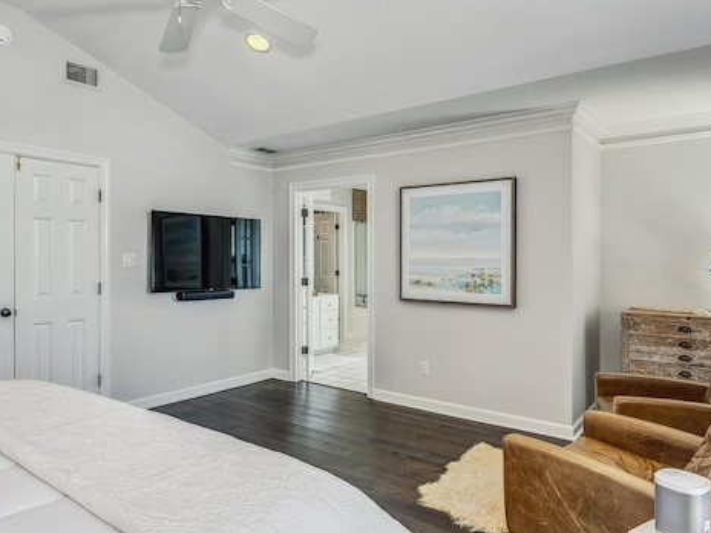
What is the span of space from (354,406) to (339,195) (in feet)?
12.7

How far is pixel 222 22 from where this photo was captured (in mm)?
3314

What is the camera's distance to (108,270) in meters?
4.06

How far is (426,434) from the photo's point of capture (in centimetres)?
392

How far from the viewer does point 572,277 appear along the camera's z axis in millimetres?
3852

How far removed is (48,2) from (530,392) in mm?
4519

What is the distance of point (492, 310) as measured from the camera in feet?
13.8

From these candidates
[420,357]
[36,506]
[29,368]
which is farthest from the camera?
[420,357]

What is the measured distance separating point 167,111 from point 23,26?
4.07ft

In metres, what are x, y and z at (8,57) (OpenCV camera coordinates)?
(-2.47, -1.49, 3.47)

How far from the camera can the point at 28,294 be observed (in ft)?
11.8

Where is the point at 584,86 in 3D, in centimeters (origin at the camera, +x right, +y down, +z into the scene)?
(150, -119, 343)

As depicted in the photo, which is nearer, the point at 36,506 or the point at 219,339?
the point at 36,506

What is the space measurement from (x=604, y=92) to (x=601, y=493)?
9.14ft

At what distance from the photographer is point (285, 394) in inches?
196

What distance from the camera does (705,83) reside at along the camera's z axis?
3472mm

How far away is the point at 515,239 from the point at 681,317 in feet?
4.07

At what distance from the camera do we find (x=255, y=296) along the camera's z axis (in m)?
5.41

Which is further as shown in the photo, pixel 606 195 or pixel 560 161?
pixel 606 195

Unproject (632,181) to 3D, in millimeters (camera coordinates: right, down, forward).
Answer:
(2355, -727, 4471)

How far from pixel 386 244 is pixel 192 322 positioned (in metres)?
1.99

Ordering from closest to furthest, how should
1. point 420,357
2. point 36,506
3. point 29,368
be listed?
point 36,506, point 29,368, point 420,357

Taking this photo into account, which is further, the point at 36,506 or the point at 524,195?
the point at 524,195
